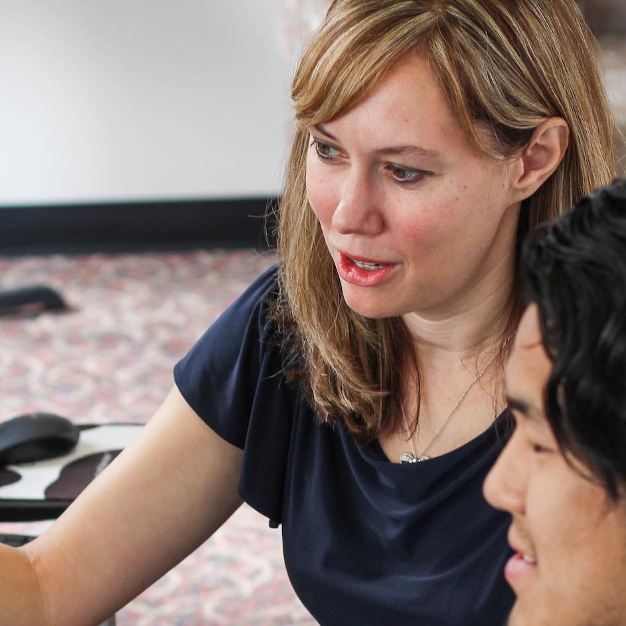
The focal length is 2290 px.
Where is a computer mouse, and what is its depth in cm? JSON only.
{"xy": [23, 441], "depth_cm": 216.0}
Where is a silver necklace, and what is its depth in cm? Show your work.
Location: (410, 435)
Endpoints: (402, 461), (508, 338)
Span in pixels = √((508 − 402)² + (461 − 338)²) = 162 px
True span ≈ 12.2 cm
Distance = focal length × true span / span in pixels = 2290 × 12.2 / 162 = 172.5 cm
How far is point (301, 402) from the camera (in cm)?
175.9
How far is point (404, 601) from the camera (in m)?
1.70
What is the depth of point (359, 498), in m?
1.75
